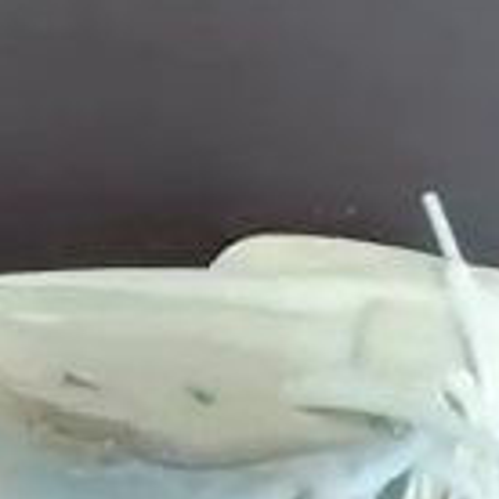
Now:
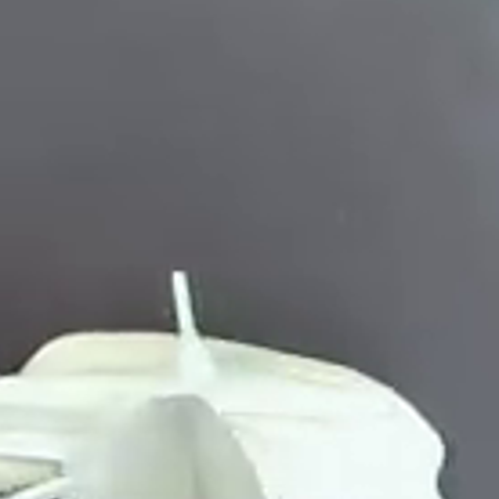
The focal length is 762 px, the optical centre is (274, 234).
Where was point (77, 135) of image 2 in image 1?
[260, 22]
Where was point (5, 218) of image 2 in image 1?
[180, 106]
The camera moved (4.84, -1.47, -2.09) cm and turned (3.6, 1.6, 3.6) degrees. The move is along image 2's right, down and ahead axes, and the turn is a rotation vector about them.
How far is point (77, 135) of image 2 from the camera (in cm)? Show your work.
Match in image 1: (260, 22)
Lens distortion: too large to triangulate
Depth ≈ 23.2 cm
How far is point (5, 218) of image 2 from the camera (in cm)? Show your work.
Match in image 1: (180, 106)
Lens distortion: too large to triangulate
Depth ≈ 21.7 cm
